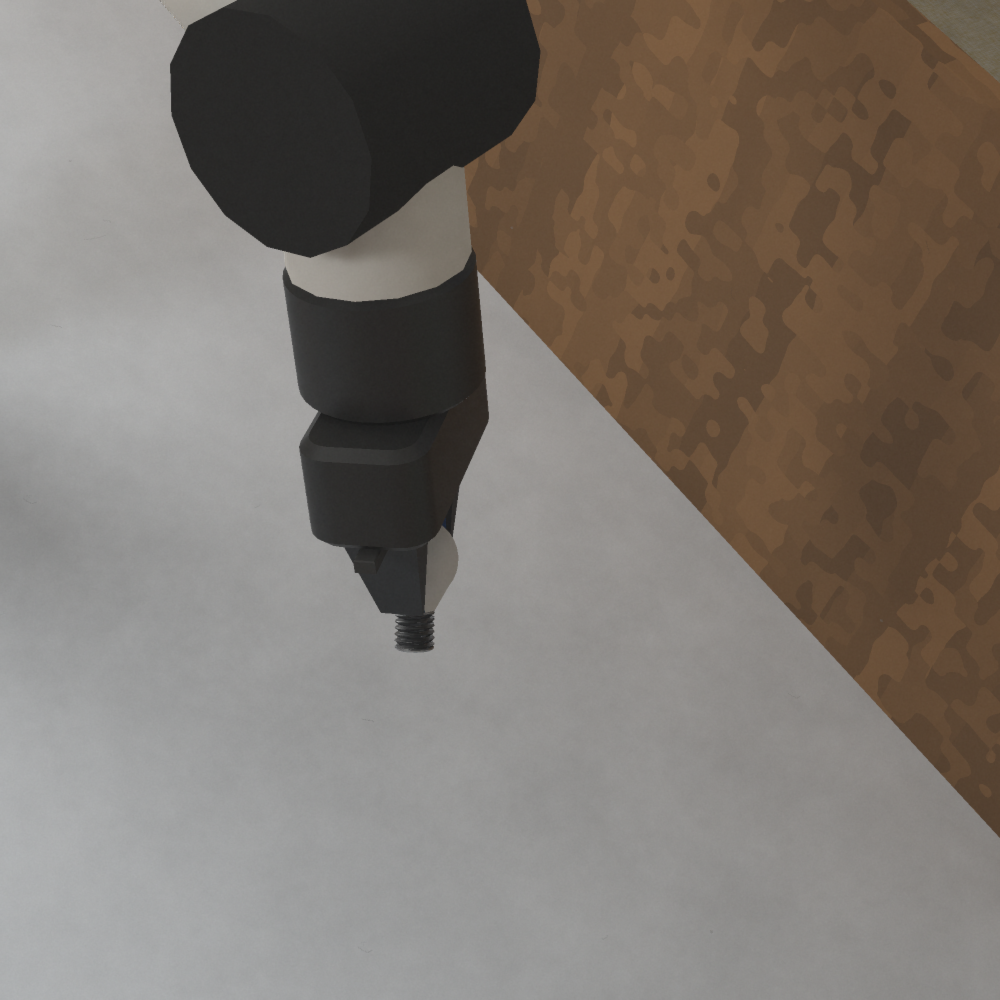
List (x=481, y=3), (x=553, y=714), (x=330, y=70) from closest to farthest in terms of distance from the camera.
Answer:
1. (x=330, y=70)
2. (x=481, y=3)
3. (x=553, y=714)

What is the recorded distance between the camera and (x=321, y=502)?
78.6cm

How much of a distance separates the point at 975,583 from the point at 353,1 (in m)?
0.533

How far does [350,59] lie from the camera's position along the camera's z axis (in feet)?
2.259

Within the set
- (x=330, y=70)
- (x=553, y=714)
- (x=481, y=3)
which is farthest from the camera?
(x=553, y=714)

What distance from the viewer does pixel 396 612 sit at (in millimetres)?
846

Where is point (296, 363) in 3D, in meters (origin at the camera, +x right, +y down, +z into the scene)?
(-0.078, -0.052, 0.796)

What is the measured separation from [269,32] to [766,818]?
572 mm

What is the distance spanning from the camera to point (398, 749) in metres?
1.072

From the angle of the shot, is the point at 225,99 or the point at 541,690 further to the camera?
the point at 541,690

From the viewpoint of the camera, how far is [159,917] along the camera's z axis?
3.197 ft

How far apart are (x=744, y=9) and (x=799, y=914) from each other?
46.8 centimetres

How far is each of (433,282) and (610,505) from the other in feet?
1.570

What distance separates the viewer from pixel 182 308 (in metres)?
1.231

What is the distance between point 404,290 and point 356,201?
0.188ft

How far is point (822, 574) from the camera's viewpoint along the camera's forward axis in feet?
3.862

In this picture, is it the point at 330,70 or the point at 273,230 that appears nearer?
the point at 330,70

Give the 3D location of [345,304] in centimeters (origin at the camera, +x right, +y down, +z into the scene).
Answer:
(-5.6, -7.1, 75.8)

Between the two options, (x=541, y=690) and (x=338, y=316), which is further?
(x=541, y=690)

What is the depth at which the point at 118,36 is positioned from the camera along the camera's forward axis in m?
1.374

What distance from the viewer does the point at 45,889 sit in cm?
96.8

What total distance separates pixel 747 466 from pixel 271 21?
56.8cm

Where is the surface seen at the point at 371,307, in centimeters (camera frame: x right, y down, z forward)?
(-4.7, -7.0, 75.6)
